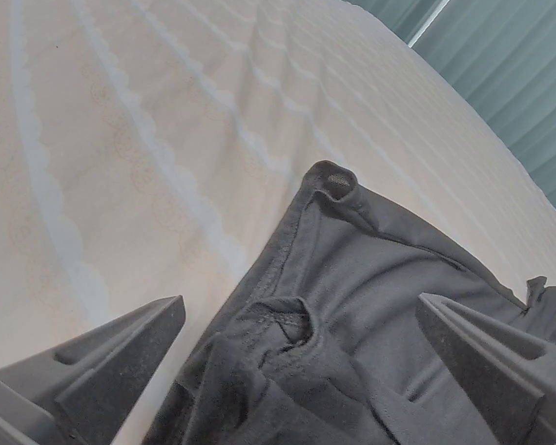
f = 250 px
Give me the depth of the point at (397,253).
roughly 8.1 inches
which is deeper the point at (516,112) or the point at (340,156)
the point at (516,112)
What is the direct line distance between the point at (114,277) and the point at (486,103)?
roughly 67.2 inches
How far would I have to move to get from the point at (71,94) to the point at (397,253) in a straight line?
roughly 11.6 inches
Please determine how far apart the point at (516,112) and the point at (340,156) are.
roughly 60.5 inches
